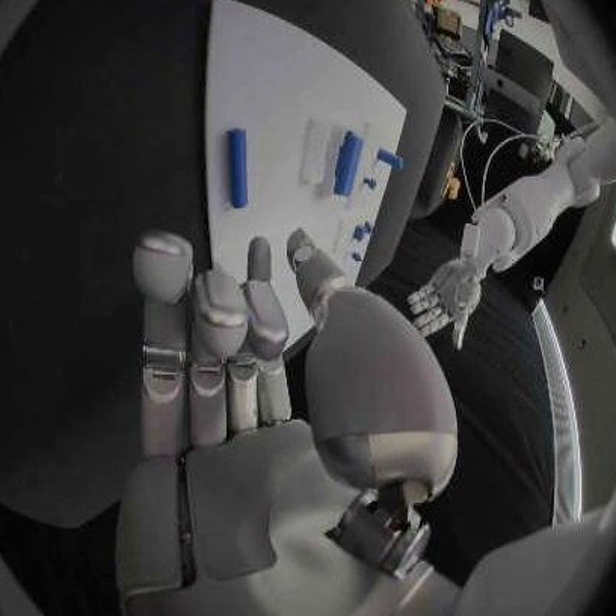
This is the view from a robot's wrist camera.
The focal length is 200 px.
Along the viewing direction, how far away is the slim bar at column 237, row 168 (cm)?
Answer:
Roughly 12.9 centimeters.
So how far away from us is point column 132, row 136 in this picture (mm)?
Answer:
Roughly 76 millimeters.
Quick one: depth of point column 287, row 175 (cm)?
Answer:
Roughly 18.9 centimeters.
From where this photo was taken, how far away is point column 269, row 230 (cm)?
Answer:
Roughly 20.9 centimeters.
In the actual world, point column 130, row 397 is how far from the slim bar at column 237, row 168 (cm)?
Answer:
Roughly 22.0 centimeters.
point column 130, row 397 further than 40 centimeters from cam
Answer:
No.
